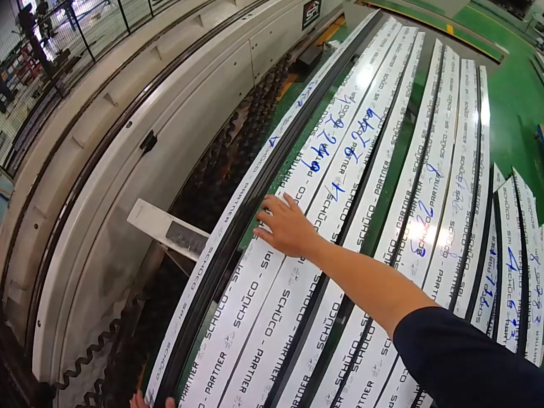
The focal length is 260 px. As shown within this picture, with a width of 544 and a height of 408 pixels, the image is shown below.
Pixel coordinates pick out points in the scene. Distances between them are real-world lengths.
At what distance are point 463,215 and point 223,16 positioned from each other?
207.1cm

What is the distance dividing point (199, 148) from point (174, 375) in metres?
1.046

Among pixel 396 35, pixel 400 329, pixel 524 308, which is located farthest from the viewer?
pixel 396 35

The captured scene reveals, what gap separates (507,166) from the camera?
1.782m

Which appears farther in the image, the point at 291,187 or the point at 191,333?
the point at 291,187

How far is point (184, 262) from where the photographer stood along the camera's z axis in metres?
1.010

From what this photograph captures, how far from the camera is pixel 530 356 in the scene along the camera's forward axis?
0.320m

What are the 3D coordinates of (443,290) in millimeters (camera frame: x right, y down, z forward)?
(411, 215, 495)

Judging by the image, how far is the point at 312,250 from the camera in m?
0.487

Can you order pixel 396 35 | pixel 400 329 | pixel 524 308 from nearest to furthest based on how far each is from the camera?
pixel 400 329, pixel 524 308, pixel 396 35

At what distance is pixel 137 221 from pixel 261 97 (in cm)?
135.5

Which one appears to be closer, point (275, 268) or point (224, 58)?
point (275, 268)

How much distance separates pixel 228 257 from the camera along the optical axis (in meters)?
0.608

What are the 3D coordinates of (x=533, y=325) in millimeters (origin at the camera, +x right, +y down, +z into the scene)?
(711, 344, 358)

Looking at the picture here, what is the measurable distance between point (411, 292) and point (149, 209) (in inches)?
28.90

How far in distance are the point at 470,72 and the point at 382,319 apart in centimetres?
135.1

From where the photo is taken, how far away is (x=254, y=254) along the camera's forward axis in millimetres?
585

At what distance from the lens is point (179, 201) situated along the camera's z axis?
1.325 meters

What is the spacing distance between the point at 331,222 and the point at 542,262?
75.0 centimetres

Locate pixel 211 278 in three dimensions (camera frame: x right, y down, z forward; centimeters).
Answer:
(-14.8, 17.0, 57.0)

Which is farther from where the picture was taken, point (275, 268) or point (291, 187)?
point (291, 187)

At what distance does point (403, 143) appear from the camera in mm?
695

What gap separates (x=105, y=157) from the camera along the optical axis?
0.753m
